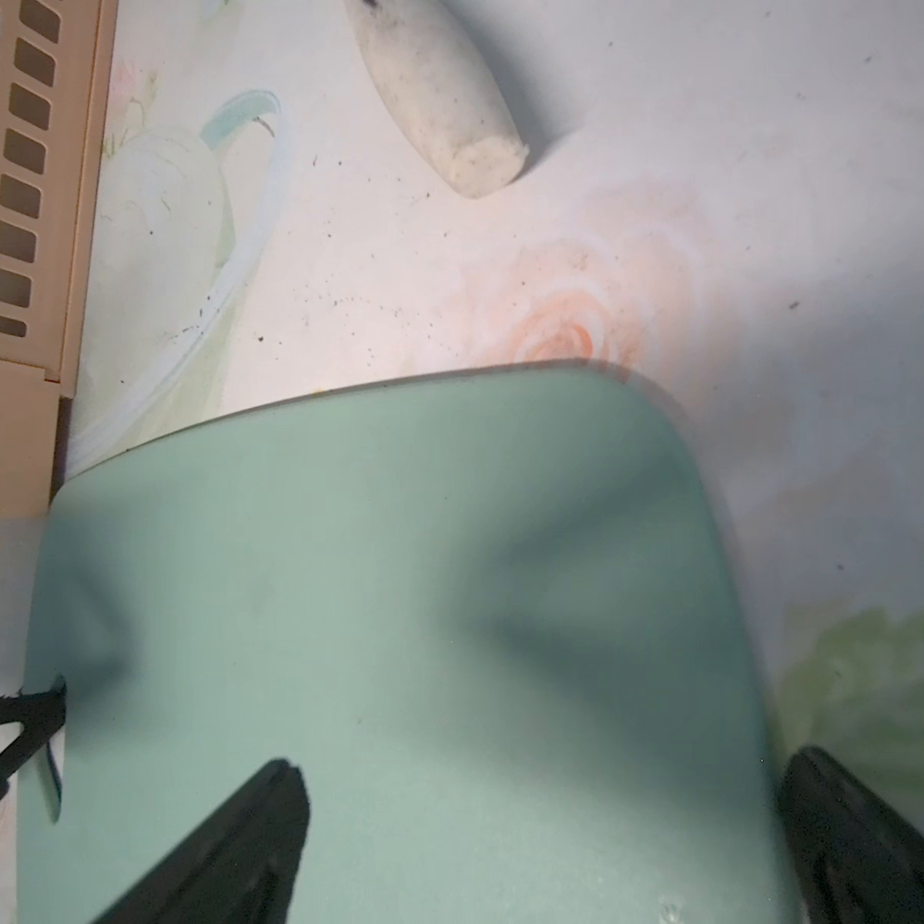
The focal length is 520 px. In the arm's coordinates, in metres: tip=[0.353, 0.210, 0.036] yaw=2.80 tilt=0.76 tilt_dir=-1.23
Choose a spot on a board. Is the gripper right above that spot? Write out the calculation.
Board: at (384, 600)
Spot straight below the gripper: (583, 721)
Error right in the image ≈ -0.060 m
Error up in the image ≈ 0.021 m
Image right, in the arm's axes = (cos(yaw), sin(yaw)) = (cos(2.80), sin(2.80)) = (-0.942, 0.335)
Image up, in the arm's axes = (-sin(yaw), cos(yaw)) = (-0.335, -0.942)
Move = error right × image right + error up × image up = -0.060 × (-0.942, 0.335) + 0.021 × (-0.335, -0.942) = (0.049, -0.040) m
Target = tip + move = (0.353, 0.210) + (0.049, -0.040) = (0.402, 0.170) m
Length of the move = √(0.049² + (-0.040)²) = 0.063 m
Lined up (within 0.02 m)? 0.063 ≥ 0.02, so no
